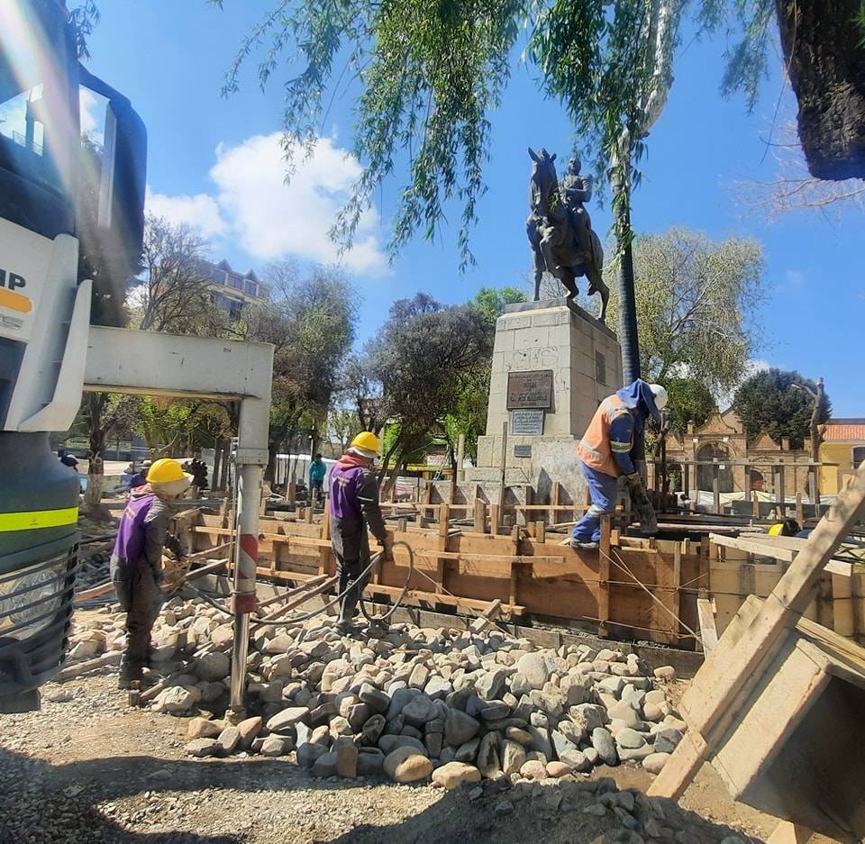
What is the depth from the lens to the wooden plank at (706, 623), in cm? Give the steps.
Opposite edges: (701, 598), (708, 655)
True span across the line of sight ~ 35.9 cm
Span in pixels = sqrt((708 - 701)**2 + (655 - 598)**2) = 57 px
Focal length ~ 610 px
Depth = focal length * true span / span in pixels = 610 * 35.9 / 57 = 384.2 cm
